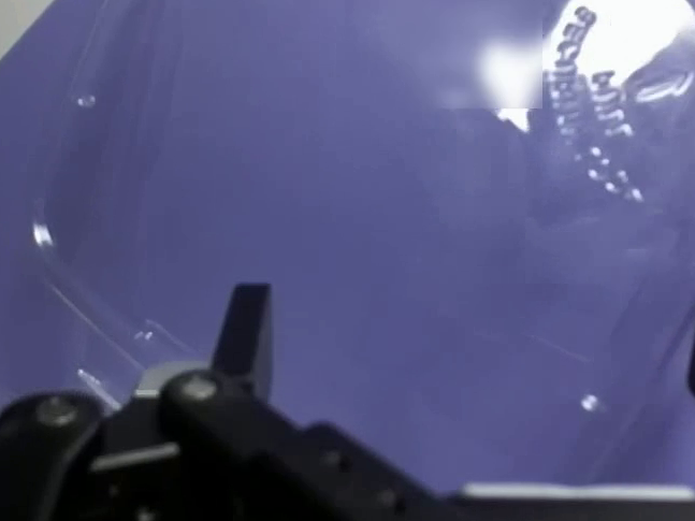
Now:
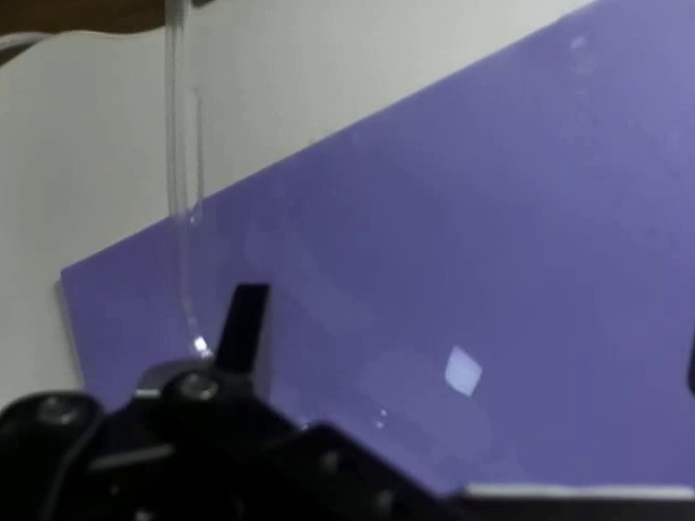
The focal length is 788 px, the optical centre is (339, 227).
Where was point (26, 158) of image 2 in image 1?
out of view
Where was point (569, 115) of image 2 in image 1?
out of view
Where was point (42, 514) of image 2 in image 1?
on the gripper
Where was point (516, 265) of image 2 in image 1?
[238, 101]
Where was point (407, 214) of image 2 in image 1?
[136, 73]
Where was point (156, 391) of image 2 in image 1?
on the gripper
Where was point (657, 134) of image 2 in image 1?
out of view
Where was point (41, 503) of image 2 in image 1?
on the gripper
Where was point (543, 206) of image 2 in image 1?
[248, 34]
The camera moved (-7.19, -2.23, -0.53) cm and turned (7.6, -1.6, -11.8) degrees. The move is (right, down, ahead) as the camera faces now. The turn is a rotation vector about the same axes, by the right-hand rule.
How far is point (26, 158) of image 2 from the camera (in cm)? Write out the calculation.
In image 1: out of view, so can't triangulate
Depth ≈ 37.6 cm
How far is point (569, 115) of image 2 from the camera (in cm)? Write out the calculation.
In image 1: out of view, so can't triangulate
Depth ≈ 23.3 cm
